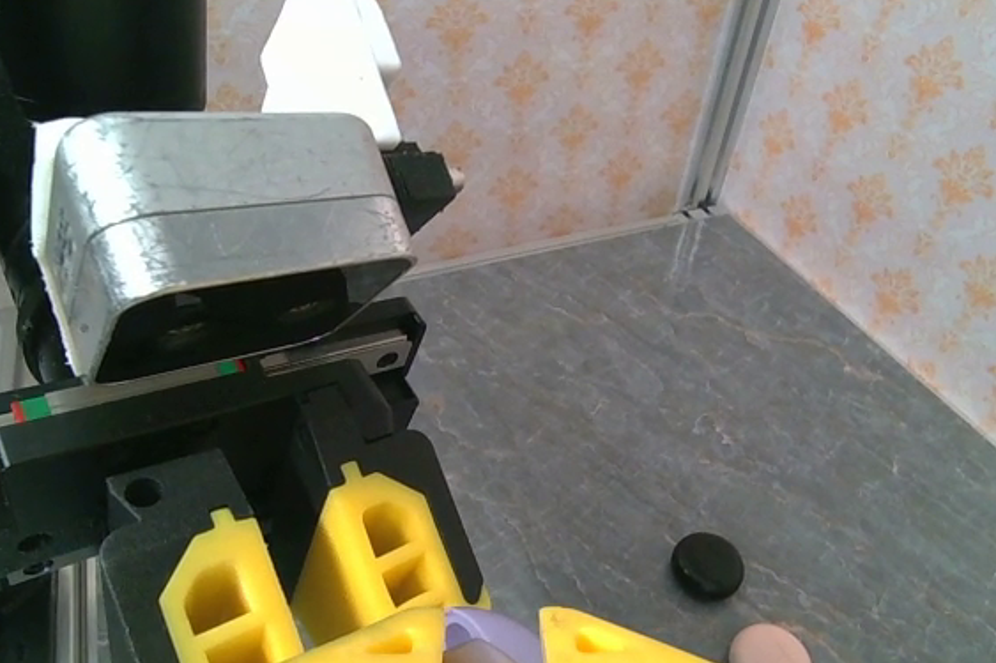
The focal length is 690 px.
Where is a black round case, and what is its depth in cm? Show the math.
Position in the image: (703, 564)
Endpoints: (671, 567), (743, 567)
Apparent span = 743 - 671 = 72 px
Actual span ≈ 4.9 cm
Depth = focal length * actual span / apparent span = 690 * 4.9 / 72 = 47.0 cm
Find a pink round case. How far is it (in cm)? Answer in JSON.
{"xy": [770, 656], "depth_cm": 42.9}
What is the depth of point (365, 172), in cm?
9.9
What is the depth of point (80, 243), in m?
0.083
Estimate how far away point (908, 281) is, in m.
0.659
